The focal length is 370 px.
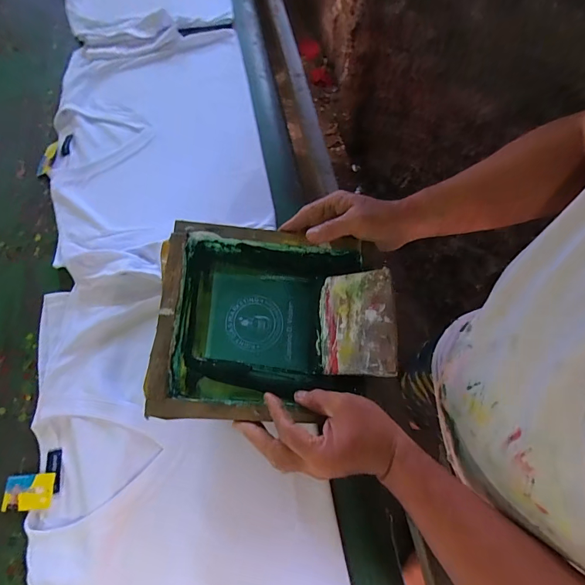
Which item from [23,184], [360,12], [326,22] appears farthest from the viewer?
[326,22]

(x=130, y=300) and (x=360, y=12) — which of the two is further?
(x=360, y=12)

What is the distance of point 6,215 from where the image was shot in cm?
61.6

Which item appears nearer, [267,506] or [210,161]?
[267,506]

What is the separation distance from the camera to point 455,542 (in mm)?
329

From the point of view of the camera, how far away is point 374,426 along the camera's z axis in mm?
389

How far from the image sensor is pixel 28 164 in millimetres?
662

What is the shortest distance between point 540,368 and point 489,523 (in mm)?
157

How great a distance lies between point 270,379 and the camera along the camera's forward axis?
467 millimetres

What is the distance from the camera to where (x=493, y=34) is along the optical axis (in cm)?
80.0

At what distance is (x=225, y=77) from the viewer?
2.416ft

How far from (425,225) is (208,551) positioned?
47.8 cm

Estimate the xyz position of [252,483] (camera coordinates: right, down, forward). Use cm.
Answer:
(-5.2, 24.7, 48.3)

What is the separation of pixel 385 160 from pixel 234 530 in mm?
1393

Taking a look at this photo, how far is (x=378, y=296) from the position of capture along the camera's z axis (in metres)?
0.448

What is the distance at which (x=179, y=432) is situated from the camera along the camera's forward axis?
484mm

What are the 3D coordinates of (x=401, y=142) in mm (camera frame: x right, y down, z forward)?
(389, -536, 1336)

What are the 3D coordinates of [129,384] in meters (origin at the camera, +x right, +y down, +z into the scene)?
(-0.224, 0.126, 0.512)

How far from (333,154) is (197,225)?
1593 mm

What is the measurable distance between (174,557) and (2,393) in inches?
12.50

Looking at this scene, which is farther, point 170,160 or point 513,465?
point 170,160

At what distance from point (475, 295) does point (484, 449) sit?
0.782 m

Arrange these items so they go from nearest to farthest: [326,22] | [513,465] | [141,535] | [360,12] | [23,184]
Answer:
[513,465] < [141,535] < [23,184] < [360,12] < [326,22]
